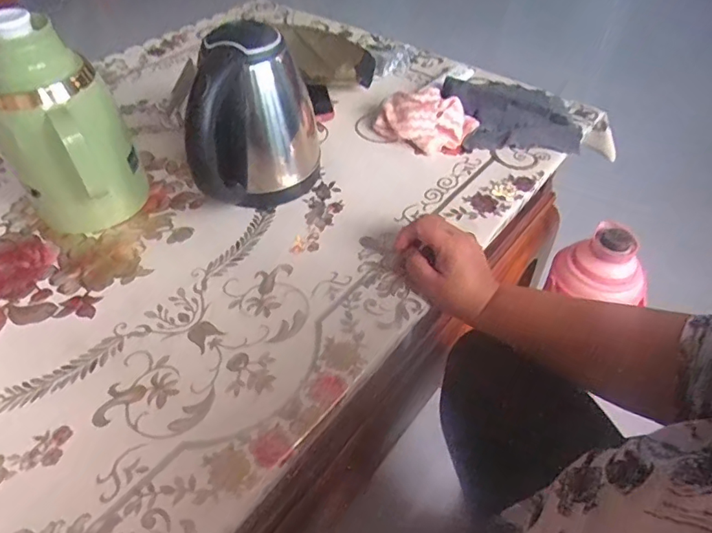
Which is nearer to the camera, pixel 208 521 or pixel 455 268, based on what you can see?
pixel 208 521

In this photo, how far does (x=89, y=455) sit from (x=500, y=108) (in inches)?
26.92

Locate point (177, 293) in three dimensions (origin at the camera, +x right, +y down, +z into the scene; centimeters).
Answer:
(-19.4, 2.9, 54.3)

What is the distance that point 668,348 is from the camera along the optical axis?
1.553 ft

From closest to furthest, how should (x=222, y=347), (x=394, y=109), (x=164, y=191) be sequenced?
(x=222, y=347)
(x=164, y=191)
(x=394, y=109)

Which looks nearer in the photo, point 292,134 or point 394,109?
point 292,134

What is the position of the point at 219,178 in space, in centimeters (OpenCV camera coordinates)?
(-15.3, -9.8, 55.8)

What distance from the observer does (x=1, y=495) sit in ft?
1.311

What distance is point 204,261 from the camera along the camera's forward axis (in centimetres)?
57.4

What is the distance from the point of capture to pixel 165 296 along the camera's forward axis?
1.768 feet

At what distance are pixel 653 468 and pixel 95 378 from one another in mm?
454

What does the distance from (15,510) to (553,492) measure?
40.0 cm

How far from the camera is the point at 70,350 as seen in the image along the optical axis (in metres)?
0.494

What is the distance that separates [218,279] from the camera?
0.555 meters

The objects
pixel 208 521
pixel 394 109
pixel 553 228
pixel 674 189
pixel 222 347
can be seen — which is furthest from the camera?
pixel 674 189

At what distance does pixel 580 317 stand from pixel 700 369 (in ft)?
0.393

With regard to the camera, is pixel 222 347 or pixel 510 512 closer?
pixel 510 512

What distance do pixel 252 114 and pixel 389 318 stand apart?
0.929 ft

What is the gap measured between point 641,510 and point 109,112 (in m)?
0.594

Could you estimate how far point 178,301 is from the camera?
21.02 inches

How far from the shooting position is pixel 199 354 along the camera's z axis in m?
0.489

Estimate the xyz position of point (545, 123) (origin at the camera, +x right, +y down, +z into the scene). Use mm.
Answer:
(278, -209, 730)

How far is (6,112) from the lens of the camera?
50.4cm
